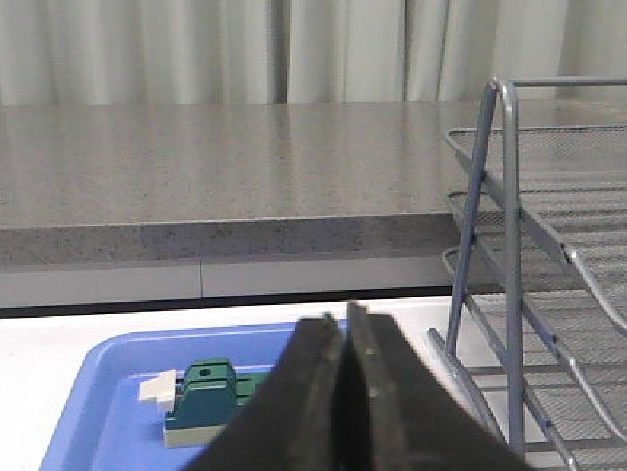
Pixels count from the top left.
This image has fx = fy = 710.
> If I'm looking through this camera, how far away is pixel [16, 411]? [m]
0.580 m
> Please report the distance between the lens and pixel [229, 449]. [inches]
3.1 in
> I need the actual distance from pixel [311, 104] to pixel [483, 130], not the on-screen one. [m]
0.754 m
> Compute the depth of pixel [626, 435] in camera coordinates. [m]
0.371 m
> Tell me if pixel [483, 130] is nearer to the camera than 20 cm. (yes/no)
no
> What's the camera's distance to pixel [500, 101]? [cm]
48.0 cm
